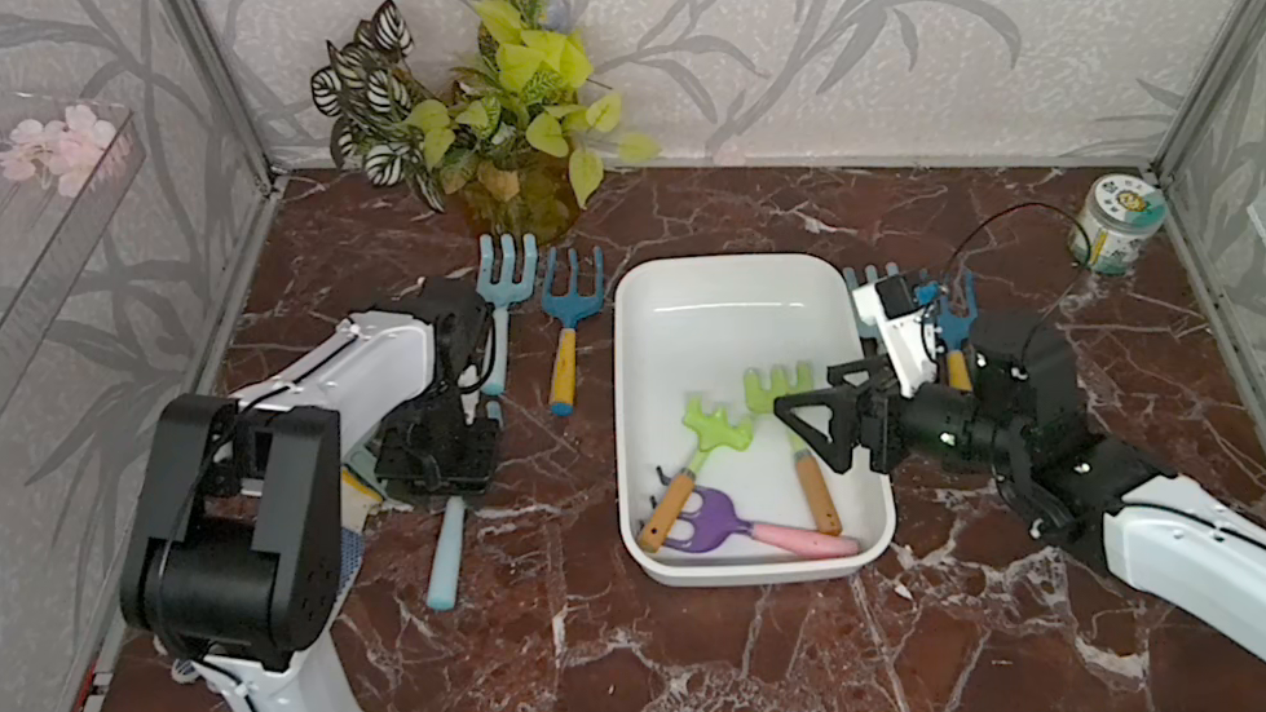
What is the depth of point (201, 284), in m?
1.143
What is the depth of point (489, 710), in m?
0.820
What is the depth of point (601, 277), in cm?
111.6
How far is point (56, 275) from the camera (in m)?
0.681
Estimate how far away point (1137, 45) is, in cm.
114.3
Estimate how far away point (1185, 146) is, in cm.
121.3
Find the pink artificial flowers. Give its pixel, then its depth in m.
(76, 149), 0.772 m
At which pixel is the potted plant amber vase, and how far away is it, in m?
(514, 149), 1.008 m
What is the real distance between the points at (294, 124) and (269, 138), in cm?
3.8
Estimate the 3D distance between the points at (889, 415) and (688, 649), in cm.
30.9
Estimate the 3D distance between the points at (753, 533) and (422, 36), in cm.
67.3
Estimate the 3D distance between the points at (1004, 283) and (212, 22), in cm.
96.0
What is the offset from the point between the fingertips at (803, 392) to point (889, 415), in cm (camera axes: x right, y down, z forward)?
5.0, 0.2, -9.8
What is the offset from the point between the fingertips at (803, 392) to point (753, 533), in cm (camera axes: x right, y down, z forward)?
-3.5, 14.8, 9.4
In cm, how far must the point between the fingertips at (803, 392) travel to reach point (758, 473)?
18.7
